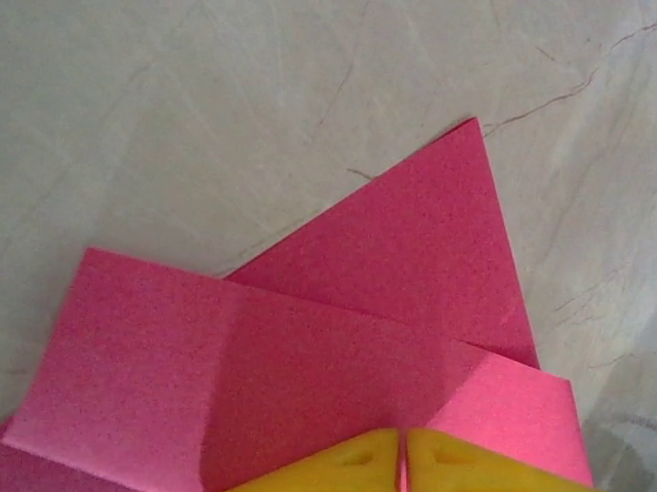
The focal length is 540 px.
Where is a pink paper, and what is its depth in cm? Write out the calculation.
Location: (412, 251)
Opposite edges: (384, 317), (434, 142)
Size in pixels = √((434 − 384)² + (317 − 142)²) = 182 px
Actual size ≈ 2.9 cm
Distance from the camera = focal length × actual size / size in pixels = 540 × 2.9 / 182 = 8.6 cm
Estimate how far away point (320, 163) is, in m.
0.071
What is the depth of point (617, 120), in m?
0.127
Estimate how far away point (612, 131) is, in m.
0.126
